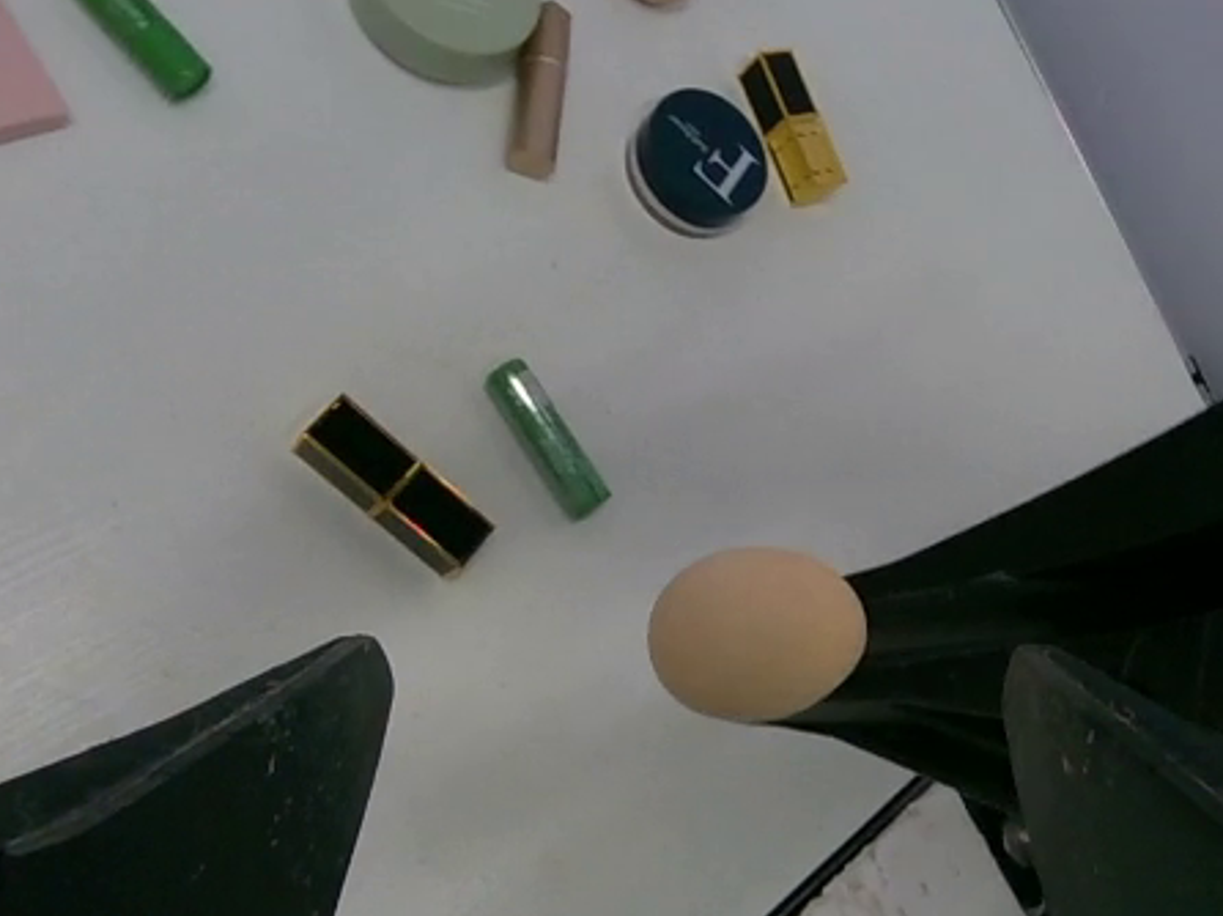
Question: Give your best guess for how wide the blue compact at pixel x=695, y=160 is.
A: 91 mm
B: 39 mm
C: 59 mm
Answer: C: 59 mm

